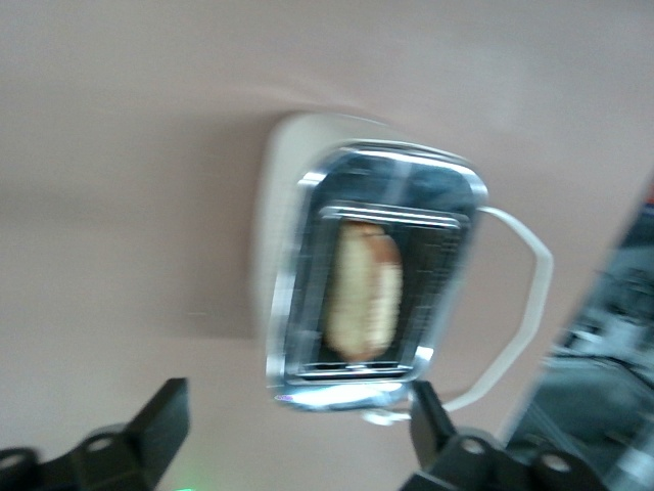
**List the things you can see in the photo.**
A toaster with a slice of bread in it, a white cord, a pale surface and two black gripper fingers are in view, with a blurry dark area at the right edge.

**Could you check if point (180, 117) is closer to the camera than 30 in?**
Yes.

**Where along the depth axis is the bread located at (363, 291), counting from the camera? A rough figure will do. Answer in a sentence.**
The bread located at (363, 291) sits about 12 in away.

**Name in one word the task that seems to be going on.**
Toasting

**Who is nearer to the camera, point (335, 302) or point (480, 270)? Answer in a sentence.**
Point (335, 302) is closest.

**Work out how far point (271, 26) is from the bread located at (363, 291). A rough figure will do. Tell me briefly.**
~11 in

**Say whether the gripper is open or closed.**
The gripper is open, with a wide gap between its fingers.

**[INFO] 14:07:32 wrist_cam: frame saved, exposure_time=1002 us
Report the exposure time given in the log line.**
1002 us

